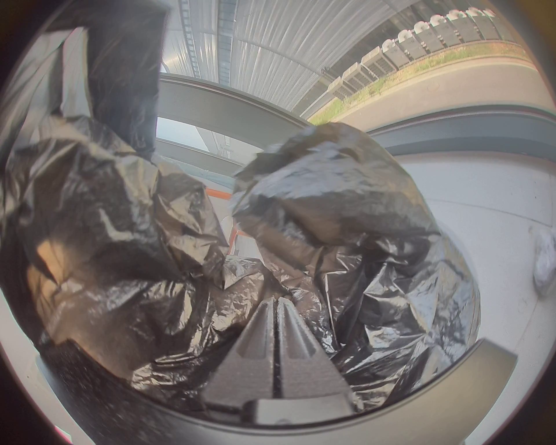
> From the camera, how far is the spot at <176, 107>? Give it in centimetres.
42.3 centimetres.
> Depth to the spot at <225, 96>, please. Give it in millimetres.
467 millimetres.
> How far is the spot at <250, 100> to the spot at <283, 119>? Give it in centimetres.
15.8 centimetres.
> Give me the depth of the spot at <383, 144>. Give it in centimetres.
38.8 centimetres.
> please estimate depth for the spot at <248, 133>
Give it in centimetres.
52.8 centimetres.
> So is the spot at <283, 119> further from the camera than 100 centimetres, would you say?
No.
